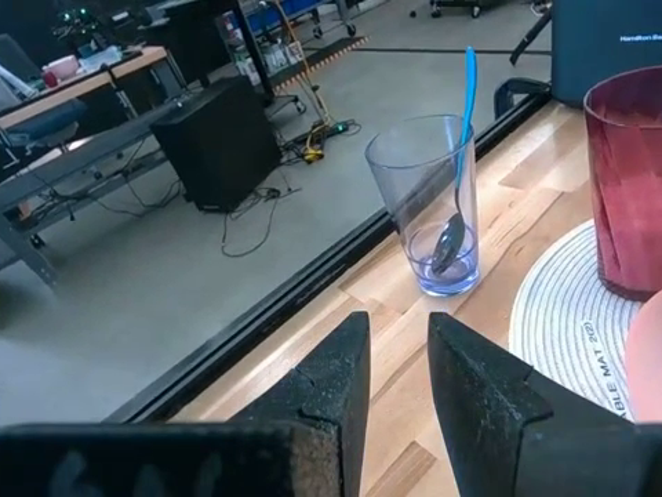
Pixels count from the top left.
Operator: Distance from camera: which is greater, the spot at pixel (324, 119) or the spot at pixel (534, 290)?
Robot: the spot at pixel (324, 119)
Operator: distance camera the spot at pixel (57, 247)
Report lengths in feet.
Robot: 9.9 ft
Operator: I need the actual distance from the spot at pixel (57, 247) to the spot at pixel (324, 119), not the on-screen one. Report lengths in feet.
Robot: 6.5 ft
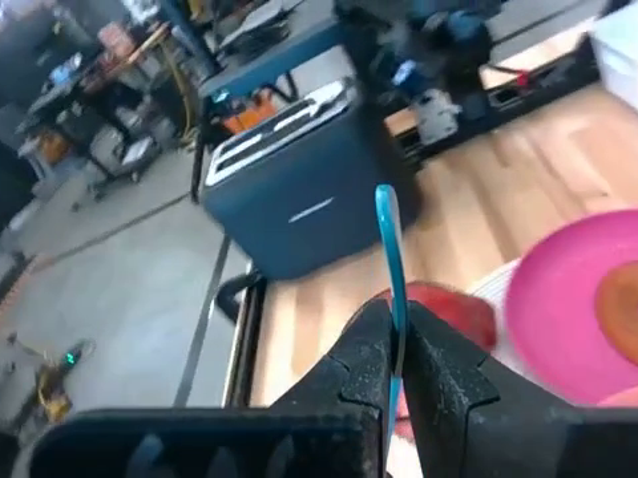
Operator: Distance from camera: which is greater, the spot at pixel (185, 177) or the spot at pixel (223, 254)?
Robot: the spot at pixel (185, 177)
Operator: distance camera the spot at pixel (282, 324)
Report lengths in feet.
Robot: 1.8 ft
Operator: I need the actual distance from the spot at pixel (350, 36) to the spot at pixel (282, 324), not the on-screen one. Report lengths in feet.
Robot: 2.1 ft
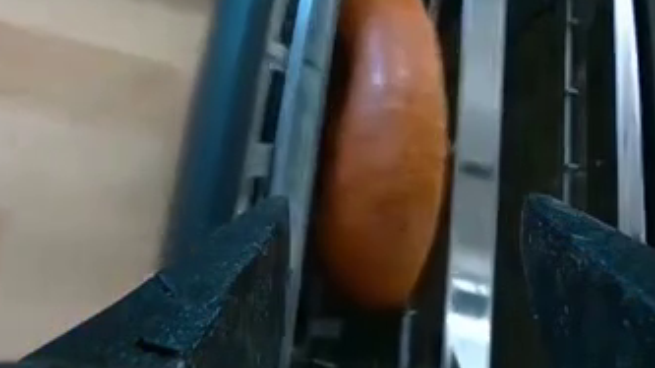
Operator: Distance from camera: which is greater, the spot at pixel (28, 12) or the brown bun near (384, 134)?
Robot: the spot at pixel (28, 12)
Operator: distance camera the spot at pixel (28, 193)
Report lengths in feet.
Robot: 1.0 ft
Operator: I need the actual distance from the spot at pixel (152, 20) to the brown bun near (384, 134), not the on-screen one. Report lengths in feet.
Robot: 0.8 ft
